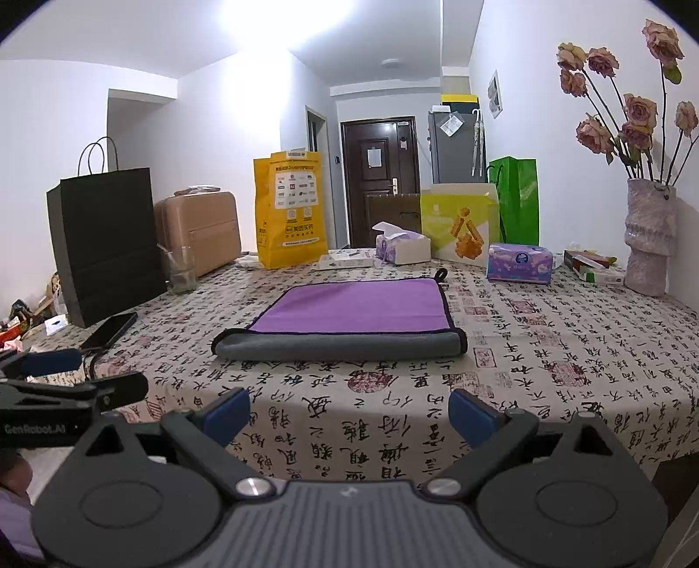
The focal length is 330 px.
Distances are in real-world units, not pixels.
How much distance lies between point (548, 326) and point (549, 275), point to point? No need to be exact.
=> 21 centimeters.
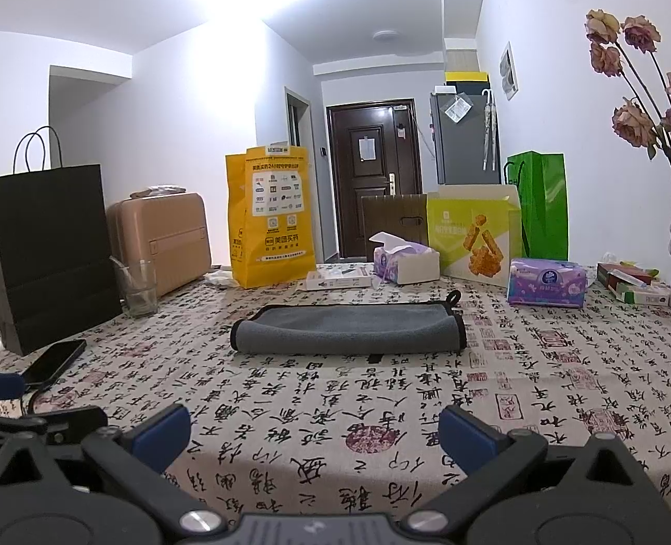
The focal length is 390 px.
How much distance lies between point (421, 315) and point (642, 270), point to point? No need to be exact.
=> 58 centimeters.
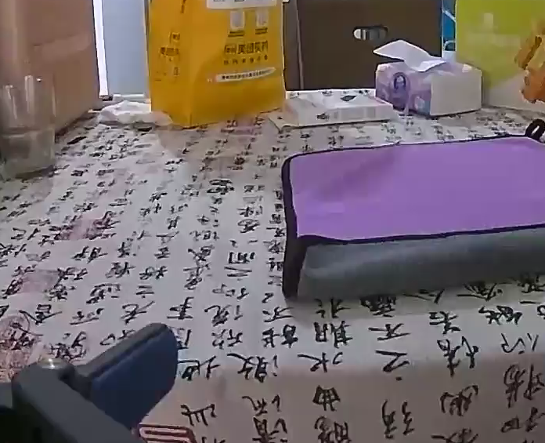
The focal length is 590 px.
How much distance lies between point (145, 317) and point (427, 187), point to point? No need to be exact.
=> 28 centimeters.
